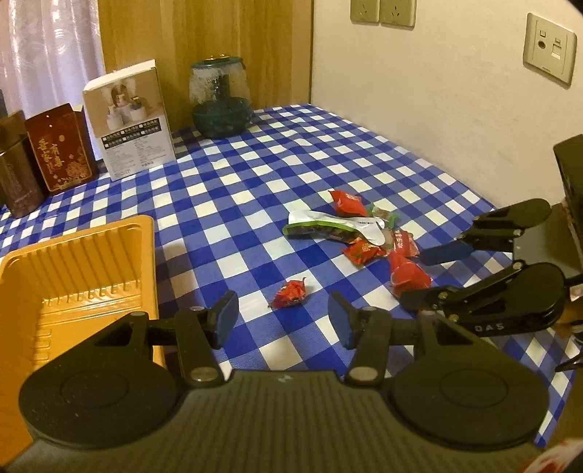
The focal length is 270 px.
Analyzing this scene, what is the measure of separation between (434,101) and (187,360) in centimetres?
52.1

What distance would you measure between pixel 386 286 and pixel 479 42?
0.405m

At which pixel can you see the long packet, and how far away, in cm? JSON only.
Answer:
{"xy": [341, 224], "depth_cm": 29.0}

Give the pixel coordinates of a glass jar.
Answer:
(220,98)

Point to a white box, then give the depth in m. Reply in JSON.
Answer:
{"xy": [131, 120], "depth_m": 0.380}

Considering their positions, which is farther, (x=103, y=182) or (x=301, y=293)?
(x=103, y=182)

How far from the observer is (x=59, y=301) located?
232 mm

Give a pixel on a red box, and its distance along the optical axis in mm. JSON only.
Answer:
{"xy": [62, 149], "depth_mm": 359}

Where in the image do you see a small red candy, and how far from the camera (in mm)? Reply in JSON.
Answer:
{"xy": [290, 293], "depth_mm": 236}

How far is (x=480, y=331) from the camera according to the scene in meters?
0.133

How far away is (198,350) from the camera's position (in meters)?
0.071

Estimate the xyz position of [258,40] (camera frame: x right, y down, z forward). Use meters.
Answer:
(-0.060, -0.448, 0.528)

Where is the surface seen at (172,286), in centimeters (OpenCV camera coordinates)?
(-11.5, 5.9, 26.3)

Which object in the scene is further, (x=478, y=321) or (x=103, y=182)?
(x=103, y=182)

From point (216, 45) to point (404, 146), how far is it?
1.517 feet

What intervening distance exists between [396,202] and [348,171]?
10.0 cm

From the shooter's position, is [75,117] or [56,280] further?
[75,117]

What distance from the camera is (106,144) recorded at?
0.384m

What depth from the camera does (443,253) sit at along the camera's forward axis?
0.738ft

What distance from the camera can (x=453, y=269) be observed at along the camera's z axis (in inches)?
10.64

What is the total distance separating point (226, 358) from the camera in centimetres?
20.7

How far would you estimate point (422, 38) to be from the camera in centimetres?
34.9

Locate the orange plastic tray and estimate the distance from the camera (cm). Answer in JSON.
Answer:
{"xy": [146, 255], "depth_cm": 21.4}
